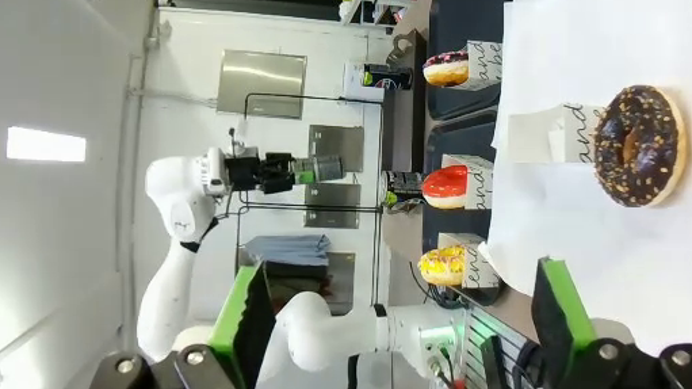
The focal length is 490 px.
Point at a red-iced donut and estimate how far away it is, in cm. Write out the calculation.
Pixel: (444, 187)
Edge pixels: (444, 168), (444, 208)
Span in the image = 208 - 168 = 40 px
Real span: about 5.4 cm
Depth = focal length * real span / span in the image = 490 * 5.4 / 40 = 66.2 cm
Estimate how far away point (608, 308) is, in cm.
36.9
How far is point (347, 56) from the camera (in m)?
4.837
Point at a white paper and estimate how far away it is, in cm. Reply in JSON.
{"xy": [610, 12], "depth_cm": 40.0}
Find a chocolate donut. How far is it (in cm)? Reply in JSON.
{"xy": [639, 140], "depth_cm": 32.5}
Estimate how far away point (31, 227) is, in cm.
273.3
